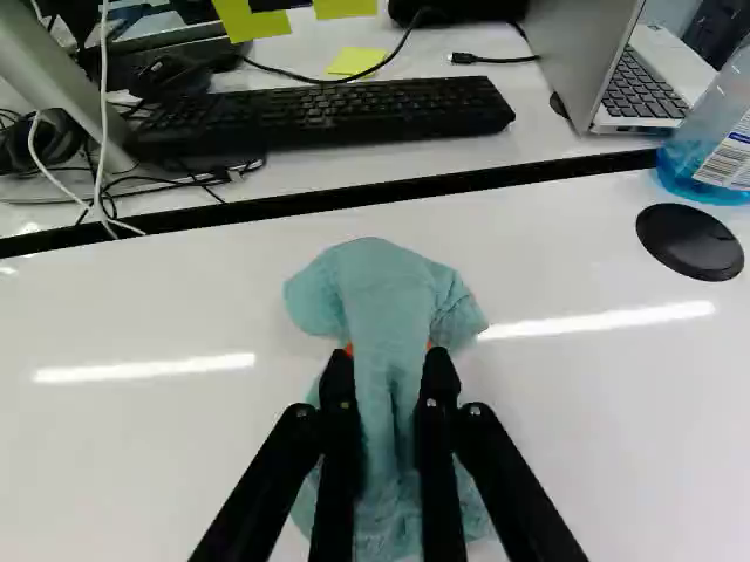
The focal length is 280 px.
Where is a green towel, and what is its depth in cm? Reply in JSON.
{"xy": [393, 294], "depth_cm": 14.4}
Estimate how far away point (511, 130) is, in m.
0.328
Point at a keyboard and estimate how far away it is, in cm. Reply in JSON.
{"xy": [318, 115], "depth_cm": 31.3}
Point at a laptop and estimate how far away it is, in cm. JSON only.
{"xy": [639, 88], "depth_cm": 32.8}
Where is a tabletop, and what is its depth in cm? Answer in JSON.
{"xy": [142, 470], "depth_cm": 17.4}
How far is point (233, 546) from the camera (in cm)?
7.8
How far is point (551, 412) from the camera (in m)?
0.181
